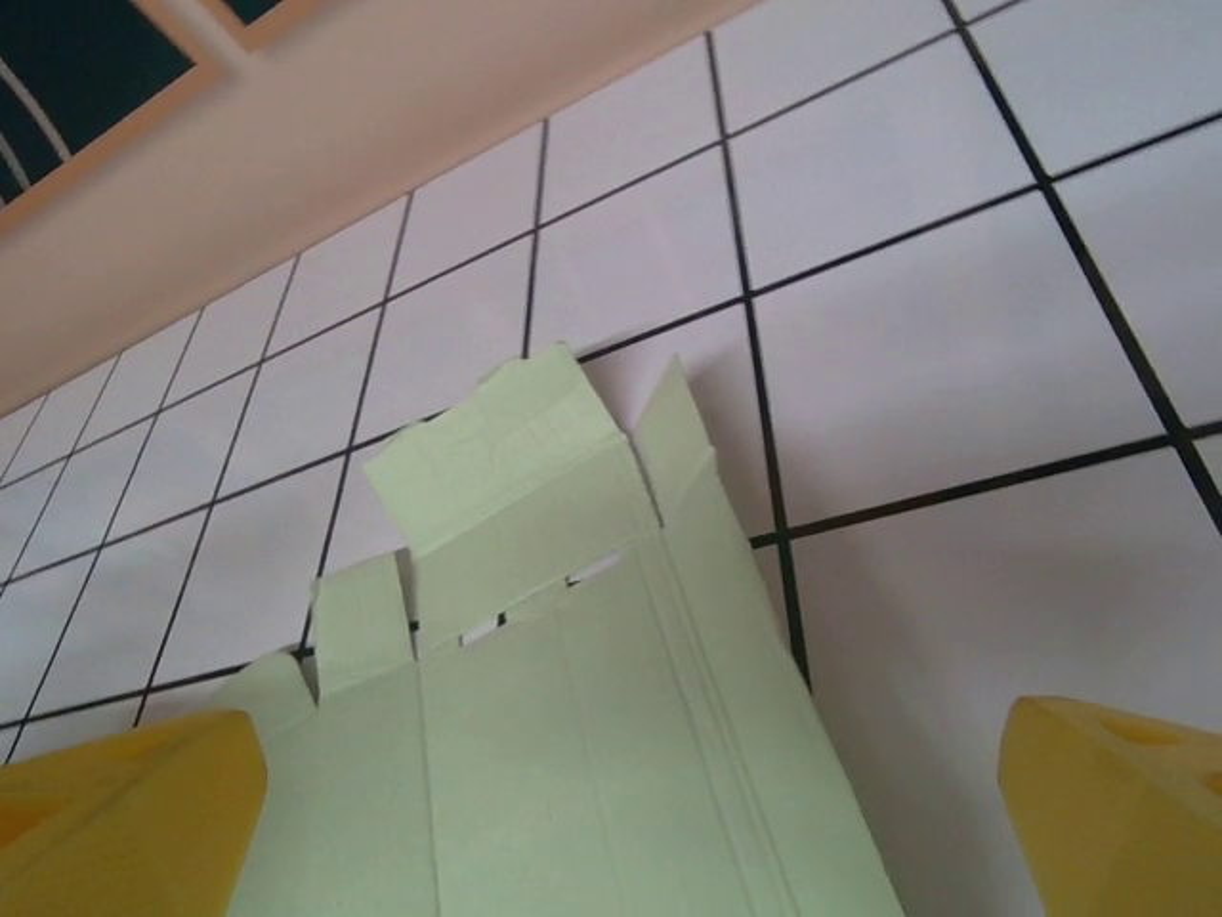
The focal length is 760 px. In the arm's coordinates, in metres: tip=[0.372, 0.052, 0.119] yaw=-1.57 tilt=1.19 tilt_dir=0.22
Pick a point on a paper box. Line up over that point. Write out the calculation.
Paper box: at (621, 753)
Spot straight below the gripper: (857, 880)
Error right in the image: about -0.058 m
Error up in the image: about 0.037 m
Image right, in the arm's axes = (cos(yaw), sin(yaw)) = (cos(-1.57), sin(-1.57)) = (0.001, -1.000)
Image up, in the arm's axes = (-sin(yaw), cos(yaw)) = (1.000, 0.001)
Move = error right * image right + error up * image up = -0.058 * (0.001, -1.000) + 0.037 * (1.000, 0.001) = (0.037, 0.058) m
New position = tip + move = (0.372, 0.052) + (0.037, 0.058) = (0.409, 0.110) m
Distance to move = sqrt(0.037^2 + 0.058^2) = 0.069 m
Already lined up (within 0.02 m)? 0.069 >= 0.02, so no
